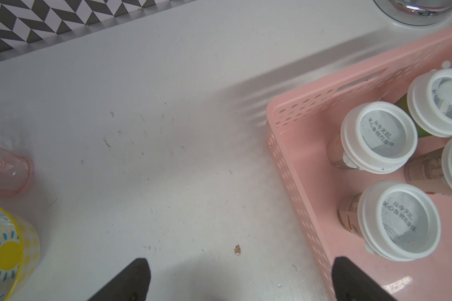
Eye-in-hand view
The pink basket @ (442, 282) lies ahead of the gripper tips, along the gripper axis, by 8 centimeters.
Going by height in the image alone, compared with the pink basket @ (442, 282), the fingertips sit higher.
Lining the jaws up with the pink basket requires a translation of 27 centimeters right and 16 centimeters down.
